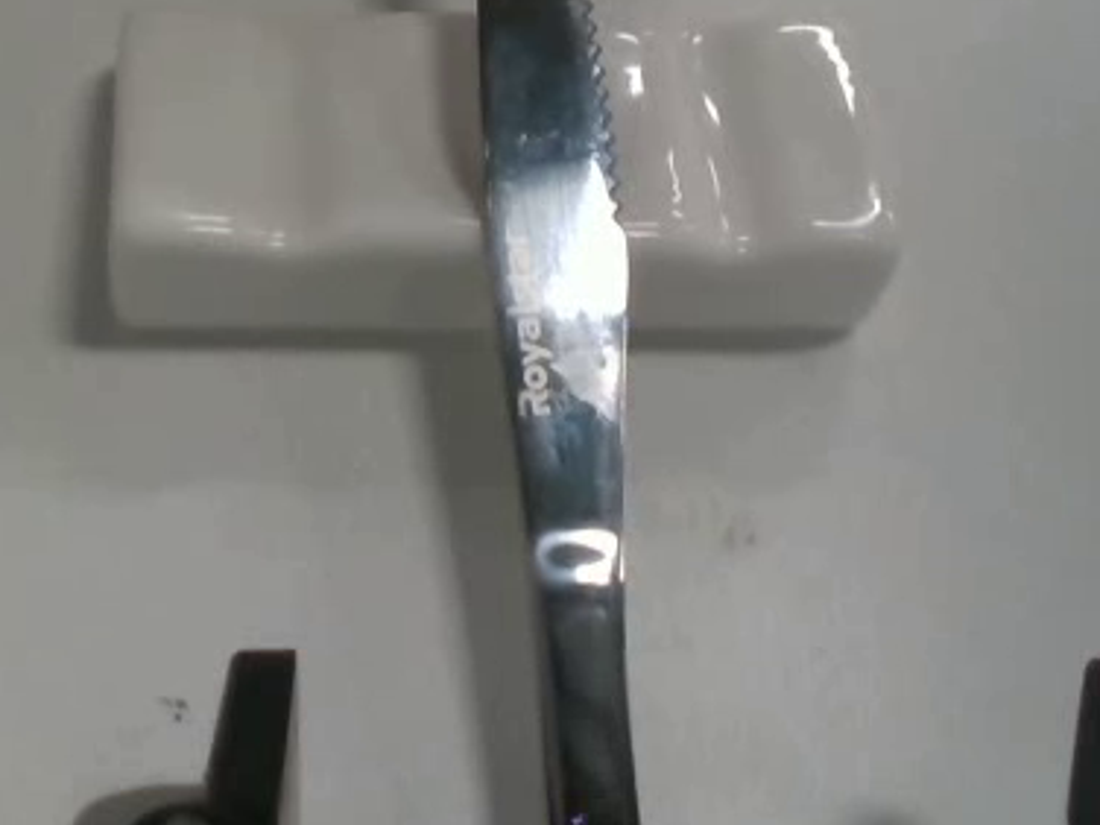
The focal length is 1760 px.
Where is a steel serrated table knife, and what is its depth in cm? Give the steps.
Pixel: (551, 355)
Endpoints: (505, 377), (625, 364)
Size in the image = √((625 - 505)² + (377 - 364)²) = 121 px
Physical size ≈ 1.5 cm
Depth = focal length × physical size / size in the image = 1760 × 1.5 / 121 = 21.8 cm
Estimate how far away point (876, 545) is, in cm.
23.2
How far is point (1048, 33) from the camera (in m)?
0.269
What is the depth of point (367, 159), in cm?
22.5
